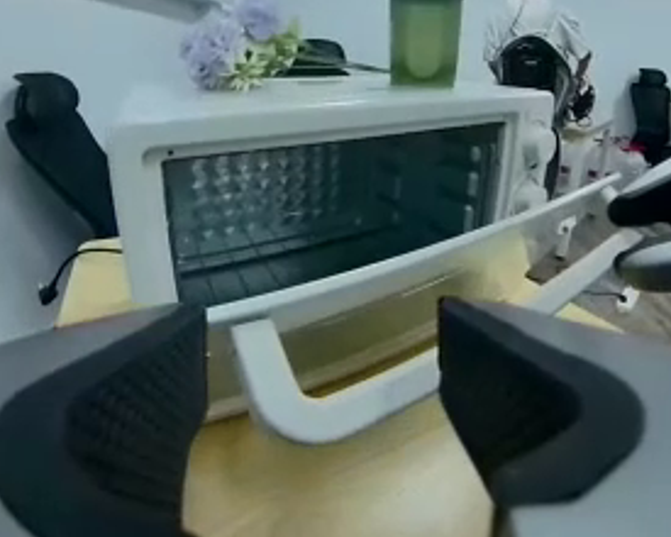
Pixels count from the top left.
(1) Estimate the camera's range to point (181, 150). Use inches. Round it. Format: JSON
Solution: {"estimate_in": 8}
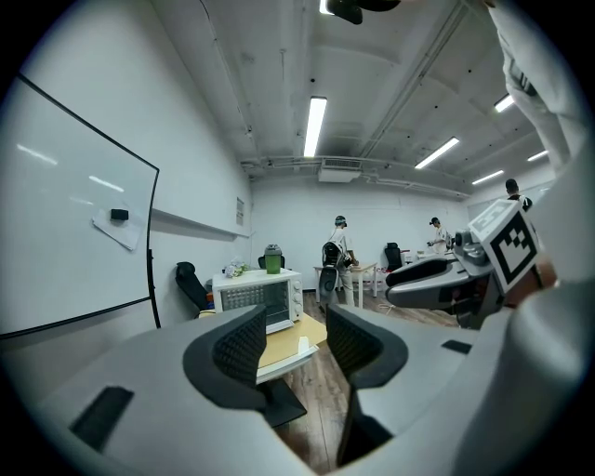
(2) Estimate the camera's range to point (398, 175). Use inches. Round it. Format: JSON
Solution: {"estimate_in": 132}
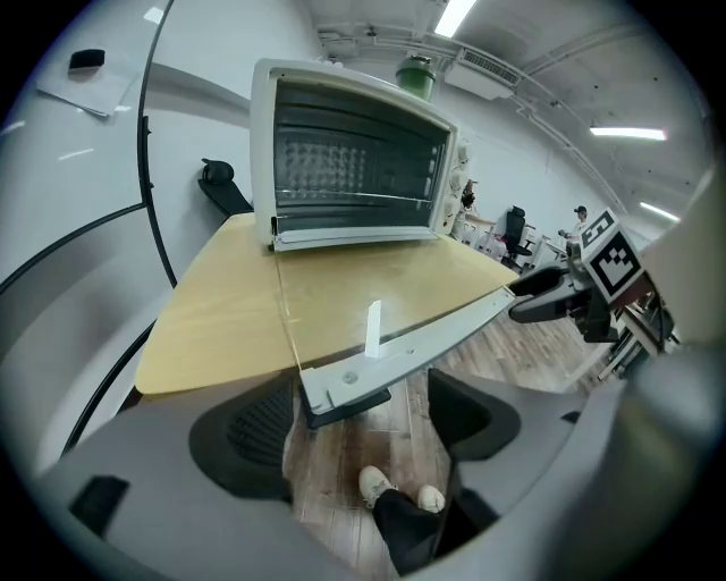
(3) Estimate the camera's range to point (413, 435). Use inches. Round it. Format: JSON
Solution: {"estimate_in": 24}
